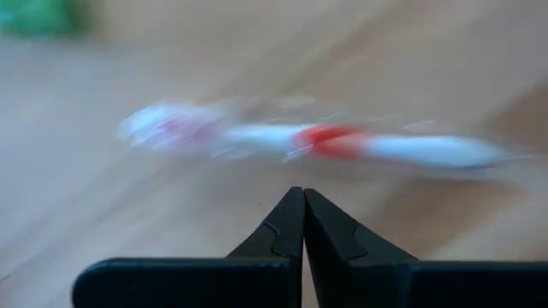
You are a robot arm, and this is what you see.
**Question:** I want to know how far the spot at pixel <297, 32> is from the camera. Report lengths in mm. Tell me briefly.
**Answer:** Around 136 mm.

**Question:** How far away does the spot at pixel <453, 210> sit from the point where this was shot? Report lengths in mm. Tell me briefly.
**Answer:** Somewhere near 141 mm.

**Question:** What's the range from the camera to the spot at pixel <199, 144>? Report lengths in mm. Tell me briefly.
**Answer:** I'd say 140 mm.

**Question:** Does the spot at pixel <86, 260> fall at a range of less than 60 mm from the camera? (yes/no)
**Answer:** no

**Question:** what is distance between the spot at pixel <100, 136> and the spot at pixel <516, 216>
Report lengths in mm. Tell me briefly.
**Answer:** My estimate is 217 mm.

